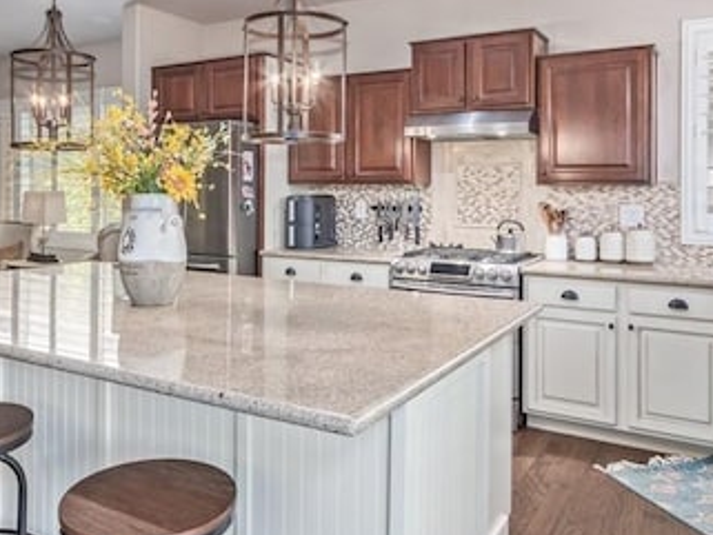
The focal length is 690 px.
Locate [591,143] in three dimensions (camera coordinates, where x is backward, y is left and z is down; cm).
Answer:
(-407, -136, -74)

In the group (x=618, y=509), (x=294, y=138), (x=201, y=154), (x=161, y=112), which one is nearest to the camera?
(x=294, y=138)

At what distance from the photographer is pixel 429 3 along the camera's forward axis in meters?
4.66

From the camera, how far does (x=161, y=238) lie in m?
2.28

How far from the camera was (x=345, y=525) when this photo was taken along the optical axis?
5.68ft

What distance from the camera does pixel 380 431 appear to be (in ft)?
5.45

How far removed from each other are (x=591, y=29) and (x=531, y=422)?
2375mm

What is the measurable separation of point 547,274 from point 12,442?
281cm

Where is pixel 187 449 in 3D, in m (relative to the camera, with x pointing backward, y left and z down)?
(-1.95, 0.48, 0.50)

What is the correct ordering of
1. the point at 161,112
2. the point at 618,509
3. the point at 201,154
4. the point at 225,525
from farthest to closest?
the point at 161,112, the point at 618,509, the point at 201,154, the point at 225,525

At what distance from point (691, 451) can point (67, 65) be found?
356 centimetres

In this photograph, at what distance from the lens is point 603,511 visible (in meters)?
3.16

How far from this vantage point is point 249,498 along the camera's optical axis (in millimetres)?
1854

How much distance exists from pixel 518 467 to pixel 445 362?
6.97 ft

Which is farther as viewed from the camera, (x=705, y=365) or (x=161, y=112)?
(x=161, y=112)

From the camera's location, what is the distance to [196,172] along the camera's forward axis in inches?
92.2

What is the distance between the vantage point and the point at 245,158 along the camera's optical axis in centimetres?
475

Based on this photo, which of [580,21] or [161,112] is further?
[161,112]

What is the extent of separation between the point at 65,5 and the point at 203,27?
44.0 inches

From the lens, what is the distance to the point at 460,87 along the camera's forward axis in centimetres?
422

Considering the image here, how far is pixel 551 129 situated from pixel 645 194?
66 cm

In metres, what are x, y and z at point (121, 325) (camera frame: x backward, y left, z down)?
(-2.03, 0.71, 0.17)
